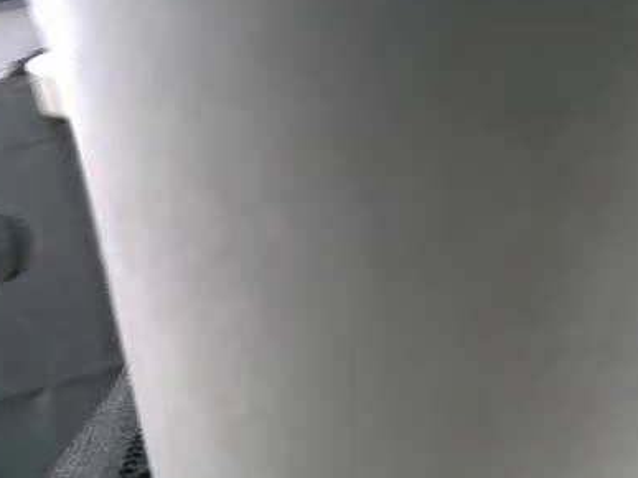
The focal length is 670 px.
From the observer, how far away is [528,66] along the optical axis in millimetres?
38

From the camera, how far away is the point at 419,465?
51mm

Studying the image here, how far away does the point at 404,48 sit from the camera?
0.038 metres

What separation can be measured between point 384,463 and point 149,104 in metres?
0.031

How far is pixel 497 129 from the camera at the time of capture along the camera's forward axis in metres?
0.040

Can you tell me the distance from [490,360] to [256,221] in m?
0.019

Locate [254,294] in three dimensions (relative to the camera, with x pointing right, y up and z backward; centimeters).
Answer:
(-0.4, -0.4, -4.6)

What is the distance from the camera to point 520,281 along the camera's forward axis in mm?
44

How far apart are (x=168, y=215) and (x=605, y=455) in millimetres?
38

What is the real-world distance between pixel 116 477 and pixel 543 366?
4.1 centimetres

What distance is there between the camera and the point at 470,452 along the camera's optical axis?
0.050 m

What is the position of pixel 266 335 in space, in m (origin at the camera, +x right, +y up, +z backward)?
(-0.004, -0.007, -0.048)

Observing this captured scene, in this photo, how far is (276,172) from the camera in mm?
42

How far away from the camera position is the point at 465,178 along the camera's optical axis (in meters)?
0.041

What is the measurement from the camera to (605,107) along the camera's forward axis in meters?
0.039

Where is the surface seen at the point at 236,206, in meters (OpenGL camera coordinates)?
(-0.005, 0.002, -0.044)
